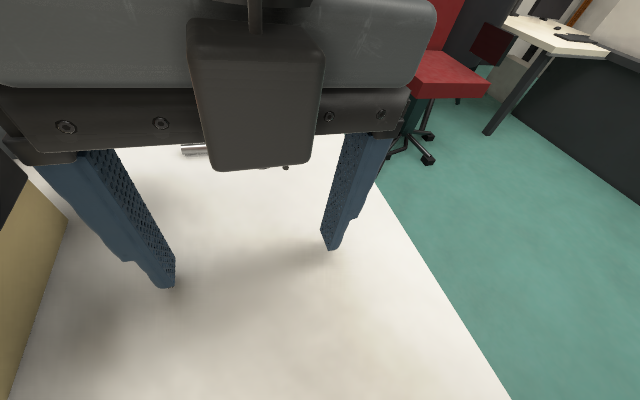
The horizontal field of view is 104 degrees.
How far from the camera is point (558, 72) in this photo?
7.327 feet

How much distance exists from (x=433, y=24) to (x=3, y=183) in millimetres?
163

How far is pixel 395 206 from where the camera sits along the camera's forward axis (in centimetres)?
149.0

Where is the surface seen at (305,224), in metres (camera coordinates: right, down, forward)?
(-0.015, 0.025, 0.259)

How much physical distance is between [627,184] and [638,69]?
2.726 feet

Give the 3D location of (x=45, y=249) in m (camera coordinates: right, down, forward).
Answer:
(-0.207, 0.037, 0.189)

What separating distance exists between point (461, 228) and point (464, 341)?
143.5 cm

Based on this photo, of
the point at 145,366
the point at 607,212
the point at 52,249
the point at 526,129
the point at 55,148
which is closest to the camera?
the point at 55,148

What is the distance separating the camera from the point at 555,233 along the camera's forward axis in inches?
61.23

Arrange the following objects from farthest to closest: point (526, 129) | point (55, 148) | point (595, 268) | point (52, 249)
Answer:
1. point (526, 129)
2. point (595, 268)
3. point (52, 249)
4. point (55, 148)

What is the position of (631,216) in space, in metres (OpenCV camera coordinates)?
(2.232, 0.118, 1.797)

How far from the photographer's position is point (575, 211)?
5.682ft

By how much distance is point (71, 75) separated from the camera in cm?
6.4

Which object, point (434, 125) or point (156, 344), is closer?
point (156, 344)

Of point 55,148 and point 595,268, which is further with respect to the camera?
point 595,268

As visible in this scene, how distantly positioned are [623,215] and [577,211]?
388 millimetres

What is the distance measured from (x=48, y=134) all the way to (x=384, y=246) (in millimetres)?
243

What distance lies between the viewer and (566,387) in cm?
98.7

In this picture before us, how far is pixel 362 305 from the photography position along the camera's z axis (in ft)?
0.700

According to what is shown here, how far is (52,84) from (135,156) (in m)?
0.260

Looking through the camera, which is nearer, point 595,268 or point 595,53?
point 595,268

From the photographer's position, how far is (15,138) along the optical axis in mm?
80

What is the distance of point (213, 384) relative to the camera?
0.538 feet
